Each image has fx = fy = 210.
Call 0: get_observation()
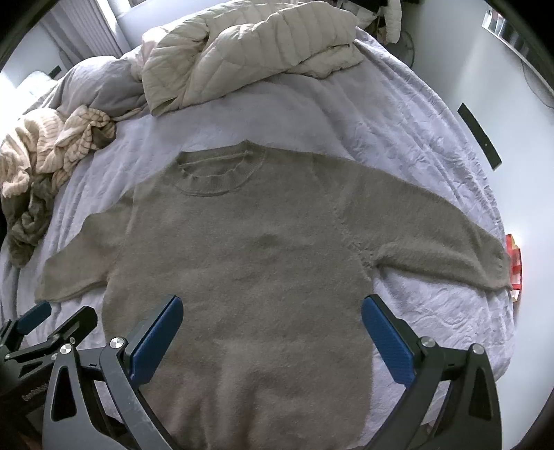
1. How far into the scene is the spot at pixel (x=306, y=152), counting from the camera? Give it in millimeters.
326
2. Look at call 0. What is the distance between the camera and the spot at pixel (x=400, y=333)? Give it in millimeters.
71
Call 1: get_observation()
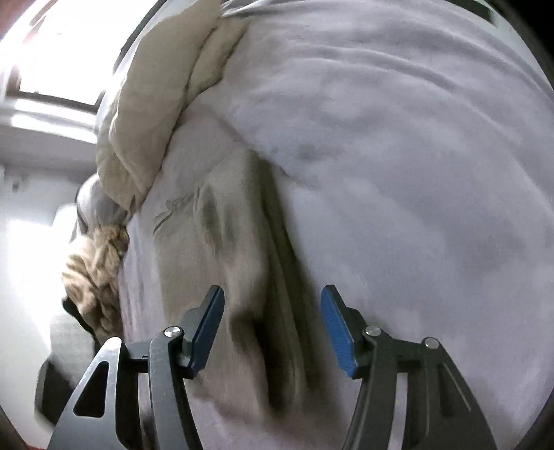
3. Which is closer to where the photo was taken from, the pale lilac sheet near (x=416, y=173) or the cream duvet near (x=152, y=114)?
pale lilac sheet
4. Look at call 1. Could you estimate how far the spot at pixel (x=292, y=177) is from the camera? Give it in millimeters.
198
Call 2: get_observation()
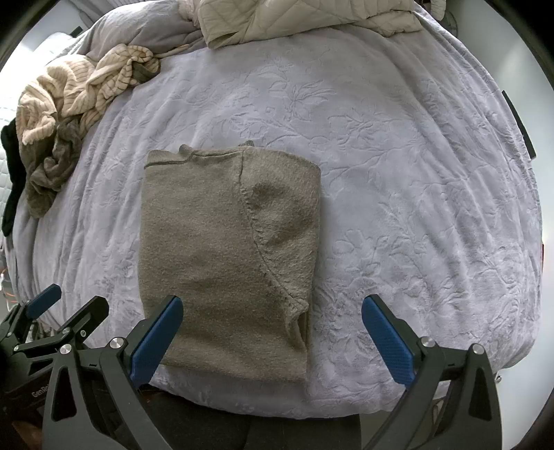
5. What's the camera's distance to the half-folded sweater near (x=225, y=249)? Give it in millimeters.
229
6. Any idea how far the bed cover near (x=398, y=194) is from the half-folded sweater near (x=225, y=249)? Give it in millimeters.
228
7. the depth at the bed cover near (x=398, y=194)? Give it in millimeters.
241
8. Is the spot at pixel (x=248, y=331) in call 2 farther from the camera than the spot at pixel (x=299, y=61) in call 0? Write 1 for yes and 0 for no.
0
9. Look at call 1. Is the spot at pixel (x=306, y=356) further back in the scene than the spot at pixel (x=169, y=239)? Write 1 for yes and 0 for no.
0
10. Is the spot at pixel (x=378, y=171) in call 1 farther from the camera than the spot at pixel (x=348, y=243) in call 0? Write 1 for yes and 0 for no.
0
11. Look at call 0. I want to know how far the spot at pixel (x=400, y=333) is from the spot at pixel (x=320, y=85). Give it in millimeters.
467
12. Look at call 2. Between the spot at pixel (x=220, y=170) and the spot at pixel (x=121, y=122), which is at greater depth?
spot at pixel (x=121, y=122)
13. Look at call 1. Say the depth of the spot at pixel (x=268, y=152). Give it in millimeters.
217
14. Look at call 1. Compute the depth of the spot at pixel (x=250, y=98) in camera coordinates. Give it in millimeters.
242
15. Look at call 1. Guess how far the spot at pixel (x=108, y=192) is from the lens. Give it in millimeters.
457
